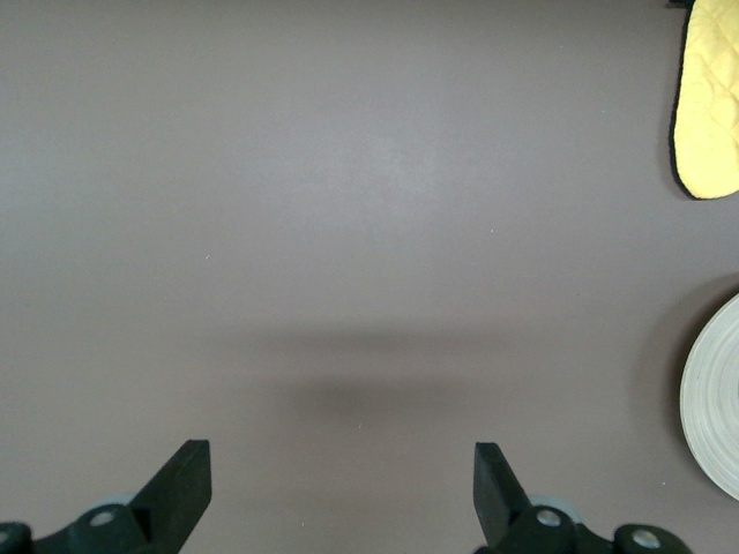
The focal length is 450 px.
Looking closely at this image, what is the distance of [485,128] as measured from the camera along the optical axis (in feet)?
1.70

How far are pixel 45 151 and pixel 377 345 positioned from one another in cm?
46.1

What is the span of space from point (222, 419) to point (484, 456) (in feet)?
1.60

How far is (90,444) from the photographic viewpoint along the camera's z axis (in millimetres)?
566

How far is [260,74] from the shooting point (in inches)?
20.38

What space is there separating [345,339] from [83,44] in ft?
1.52

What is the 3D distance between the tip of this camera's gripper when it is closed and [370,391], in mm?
393

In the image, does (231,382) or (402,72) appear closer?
(402,72)

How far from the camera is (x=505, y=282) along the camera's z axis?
0.54 m

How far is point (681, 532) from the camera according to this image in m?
0.56

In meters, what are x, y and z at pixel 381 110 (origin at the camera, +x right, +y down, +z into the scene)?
(0.010, -0.200, 0.519)

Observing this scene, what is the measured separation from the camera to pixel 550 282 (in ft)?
1.75

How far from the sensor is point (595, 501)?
55.9 cm

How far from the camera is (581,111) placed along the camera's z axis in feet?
1.69

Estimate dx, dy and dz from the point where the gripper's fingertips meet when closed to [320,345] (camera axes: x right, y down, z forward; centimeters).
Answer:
(-5.4, 1.6, 38.3)

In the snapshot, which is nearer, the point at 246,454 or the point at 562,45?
the point at 562,45

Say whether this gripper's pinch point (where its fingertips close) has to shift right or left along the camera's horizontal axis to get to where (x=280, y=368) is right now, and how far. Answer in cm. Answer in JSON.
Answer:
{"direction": "left", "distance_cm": 10.4}

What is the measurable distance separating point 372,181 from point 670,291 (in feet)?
1.25

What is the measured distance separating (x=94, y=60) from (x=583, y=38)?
56.8cm

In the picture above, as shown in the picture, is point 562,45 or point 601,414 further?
point 601,414

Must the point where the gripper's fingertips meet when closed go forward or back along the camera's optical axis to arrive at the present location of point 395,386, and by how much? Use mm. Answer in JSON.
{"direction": "forward", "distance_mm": 384}

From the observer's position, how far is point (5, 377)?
560mm

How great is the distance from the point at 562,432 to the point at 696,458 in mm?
153

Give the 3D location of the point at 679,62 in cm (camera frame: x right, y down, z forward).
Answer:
(35.1, -25.1, 50.8)

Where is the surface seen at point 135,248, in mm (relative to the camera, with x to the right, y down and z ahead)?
(-289, -40, 541)
